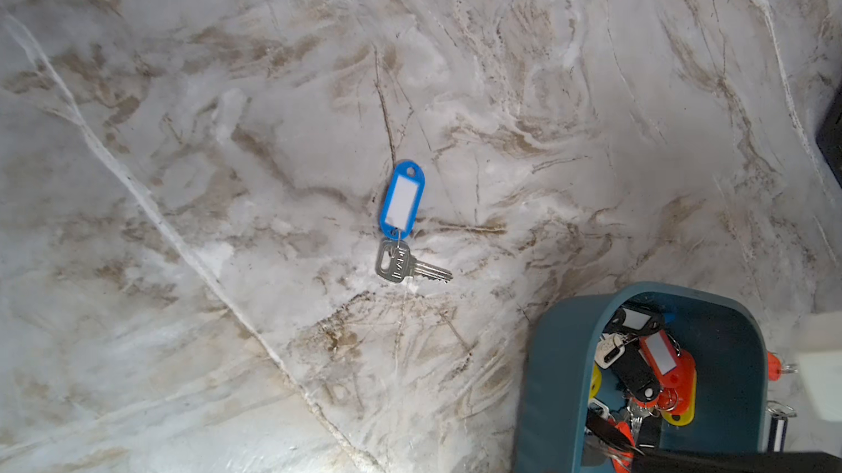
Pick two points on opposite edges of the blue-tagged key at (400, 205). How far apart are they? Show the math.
Real span ≈ 4.7 cm
Edges: (391, 238), (413, 161)
Apparent span = sqrt((413 - 391)^2 + (238 - 161)^2) = 80 px
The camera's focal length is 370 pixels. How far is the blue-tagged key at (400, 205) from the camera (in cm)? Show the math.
Distance = focal length * real span / apparent span = 370 * 4.7 / 80 = 21.7 cm
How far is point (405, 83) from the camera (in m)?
0.23
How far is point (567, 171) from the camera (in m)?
0.28
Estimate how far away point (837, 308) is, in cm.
39.9
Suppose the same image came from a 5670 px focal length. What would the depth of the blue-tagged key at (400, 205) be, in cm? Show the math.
Distance = focal length * real span / apparent span = 5670 * 4.7 / 80 = 333.1 cm
